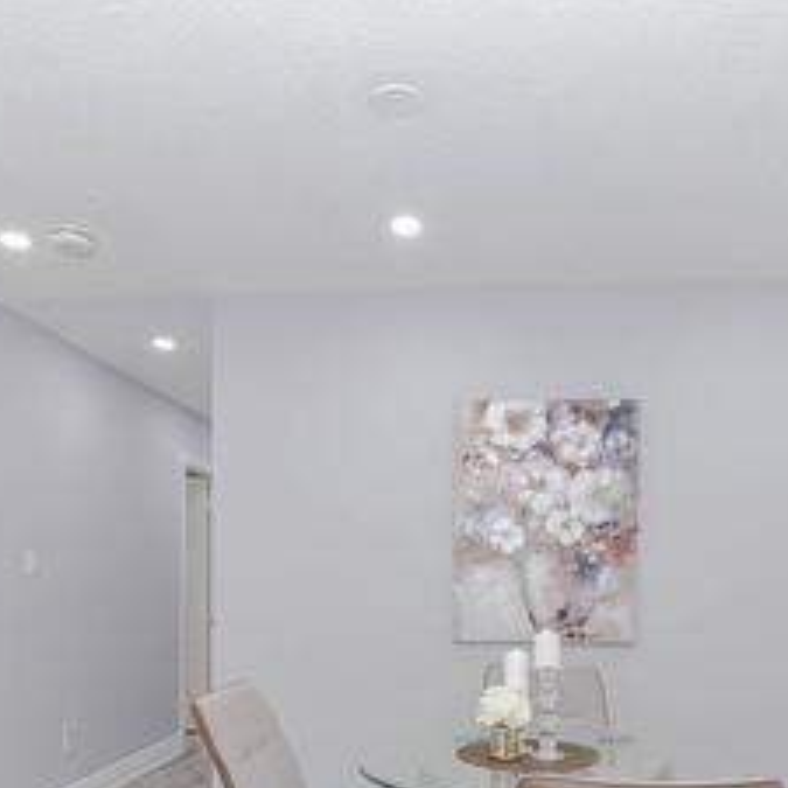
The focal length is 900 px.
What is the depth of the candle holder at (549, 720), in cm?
256.2
